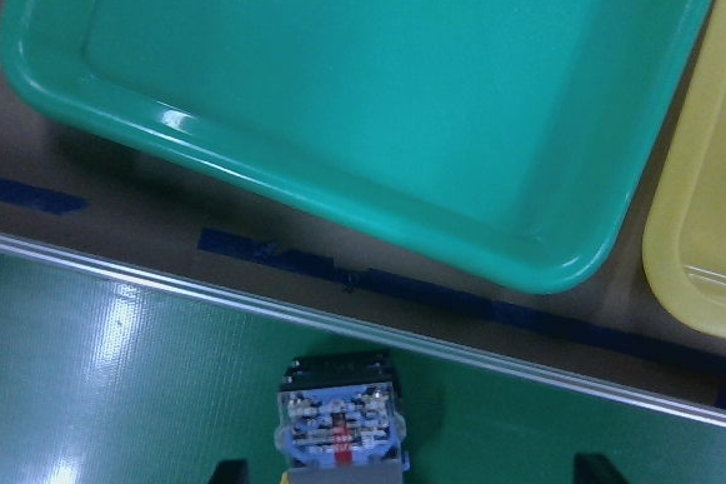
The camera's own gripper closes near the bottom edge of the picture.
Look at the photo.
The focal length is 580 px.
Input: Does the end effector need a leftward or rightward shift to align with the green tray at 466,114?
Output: right
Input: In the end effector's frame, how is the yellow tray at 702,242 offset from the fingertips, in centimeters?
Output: 13.5 centimeters right, then 5.7 centimeters up, then 10.0 centimeters forward
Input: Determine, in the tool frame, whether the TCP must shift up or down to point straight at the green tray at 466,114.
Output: up
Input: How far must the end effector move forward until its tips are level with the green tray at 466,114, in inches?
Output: 3.8 inches
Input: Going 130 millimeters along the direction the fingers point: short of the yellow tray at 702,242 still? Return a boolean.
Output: false
